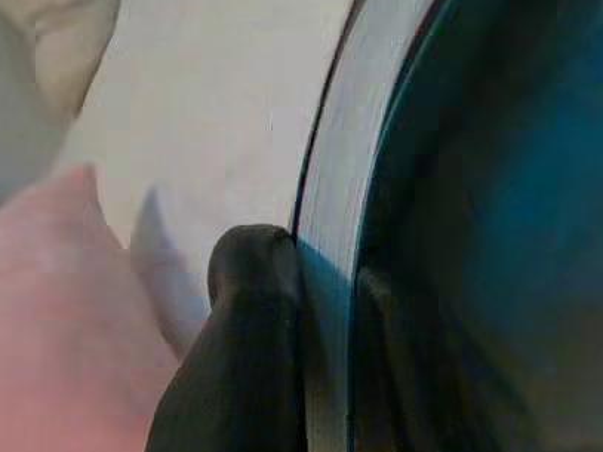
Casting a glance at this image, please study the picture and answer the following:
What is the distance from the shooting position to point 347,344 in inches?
3.25

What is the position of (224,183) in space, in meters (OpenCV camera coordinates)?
(-0.046, -0.026, 0.359)

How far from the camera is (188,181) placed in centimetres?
41.6

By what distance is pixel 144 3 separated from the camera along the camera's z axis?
77.7 cm

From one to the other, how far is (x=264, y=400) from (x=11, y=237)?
345mm

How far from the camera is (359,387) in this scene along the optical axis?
79 mm

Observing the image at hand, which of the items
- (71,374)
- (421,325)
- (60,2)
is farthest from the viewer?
(60,2)

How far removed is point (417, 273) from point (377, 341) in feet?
0.038

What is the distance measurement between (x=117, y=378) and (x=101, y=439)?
0.036 m

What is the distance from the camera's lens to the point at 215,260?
85 millimetres

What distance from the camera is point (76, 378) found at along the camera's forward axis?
24.5 cm

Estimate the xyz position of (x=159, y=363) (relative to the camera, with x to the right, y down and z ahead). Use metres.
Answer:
(-0.063, 0.060, 0.265)

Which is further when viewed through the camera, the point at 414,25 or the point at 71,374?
the point at 71,374

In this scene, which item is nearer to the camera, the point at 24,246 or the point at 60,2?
the point at 24,246

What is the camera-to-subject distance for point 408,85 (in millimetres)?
83

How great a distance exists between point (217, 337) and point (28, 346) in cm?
22.7

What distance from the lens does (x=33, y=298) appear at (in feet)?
0.977

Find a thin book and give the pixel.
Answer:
(495, 217)
